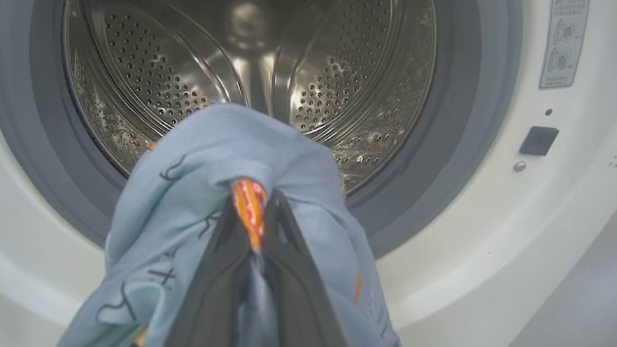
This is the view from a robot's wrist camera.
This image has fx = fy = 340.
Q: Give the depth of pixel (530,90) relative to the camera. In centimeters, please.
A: About 24.4 centimetres
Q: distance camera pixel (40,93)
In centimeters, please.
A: About 18.7 centimetres
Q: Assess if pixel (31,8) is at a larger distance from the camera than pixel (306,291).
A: Yes
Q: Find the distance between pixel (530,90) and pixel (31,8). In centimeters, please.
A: About 31.0 centimetres
